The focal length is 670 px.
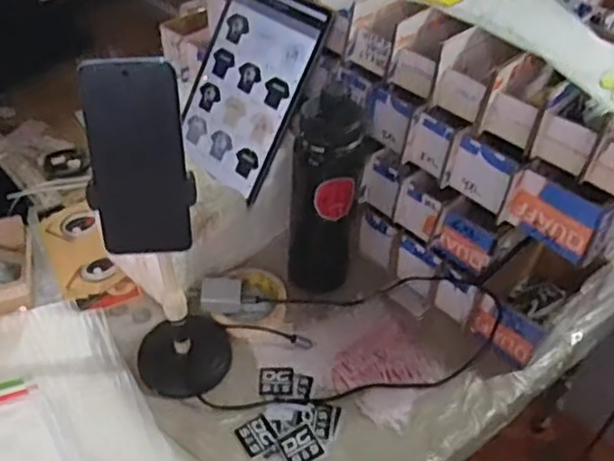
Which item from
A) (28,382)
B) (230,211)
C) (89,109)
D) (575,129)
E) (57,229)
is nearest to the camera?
(89,109)

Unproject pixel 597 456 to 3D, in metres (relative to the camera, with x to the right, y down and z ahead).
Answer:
(0.646, 0.503, 1.531)

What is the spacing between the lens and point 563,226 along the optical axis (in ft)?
2.261

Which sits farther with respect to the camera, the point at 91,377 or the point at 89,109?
the point at 91,377

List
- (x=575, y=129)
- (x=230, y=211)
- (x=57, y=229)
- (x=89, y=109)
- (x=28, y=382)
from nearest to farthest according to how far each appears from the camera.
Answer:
(x=89, y=109)
(x=575, y=129)
(x=28, y=382)
(x=230, y=211)
(x=57, y=229)

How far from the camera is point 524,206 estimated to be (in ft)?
2.324

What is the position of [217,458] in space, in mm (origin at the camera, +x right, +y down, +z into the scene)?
(-94, 240, 702)

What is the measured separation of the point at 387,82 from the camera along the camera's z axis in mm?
784

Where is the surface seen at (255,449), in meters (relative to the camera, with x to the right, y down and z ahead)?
(-0.055, 0.233, 0.714)

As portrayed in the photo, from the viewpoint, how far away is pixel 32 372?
75.4 centimetres

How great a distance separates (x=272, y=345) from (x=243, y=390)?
2.67 inches

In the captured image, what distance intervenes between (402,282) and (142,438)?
389 millimetres

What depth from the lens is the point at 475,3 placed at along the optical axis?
2.541ft

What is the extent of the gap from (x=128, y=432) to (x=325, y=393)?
220 mm

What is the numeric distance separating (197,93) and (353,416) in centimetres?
46.4

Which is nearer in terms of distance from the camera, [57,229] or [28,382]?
[28,382]

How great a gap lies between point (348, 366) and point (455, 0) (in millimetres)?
435

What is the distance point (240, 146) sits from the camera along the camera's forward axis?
85.7 cm

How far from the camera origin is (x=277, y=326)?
0.824m

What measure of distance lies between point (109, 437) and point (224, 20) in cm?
53.3

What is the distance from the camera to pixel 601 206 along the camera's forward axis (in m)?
0.650

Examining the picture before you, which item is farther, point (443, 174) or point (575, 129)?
point (443, 174)

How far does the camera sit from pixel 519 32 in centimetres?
75.2
